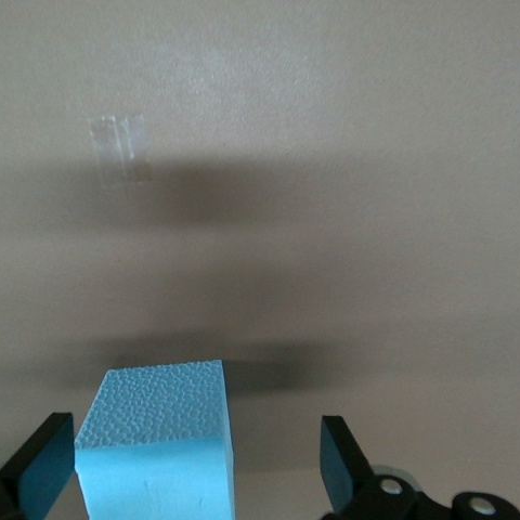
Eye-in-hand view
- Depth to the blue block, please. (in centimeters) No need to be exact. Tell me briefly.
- 15 centimetres.
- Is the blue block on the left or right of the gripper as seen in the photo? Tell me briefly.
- Hmm, left.
